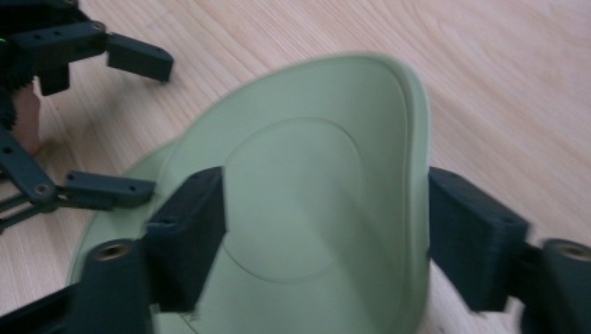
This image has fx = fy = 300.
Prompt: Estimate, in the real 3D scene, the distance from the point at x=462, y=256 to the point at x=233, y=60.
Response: 195 millimetres

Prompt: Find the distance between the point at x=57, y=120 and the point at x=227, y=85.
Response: 142 millimetres

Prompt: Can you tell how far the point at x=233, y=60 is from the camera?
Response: 219 millimetres

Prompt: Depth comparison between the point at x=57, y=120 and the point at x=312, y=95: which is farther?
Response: The point at x=57, y=120

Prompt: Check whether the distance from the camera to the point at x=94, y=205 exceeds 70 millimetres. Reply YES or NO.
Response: YES

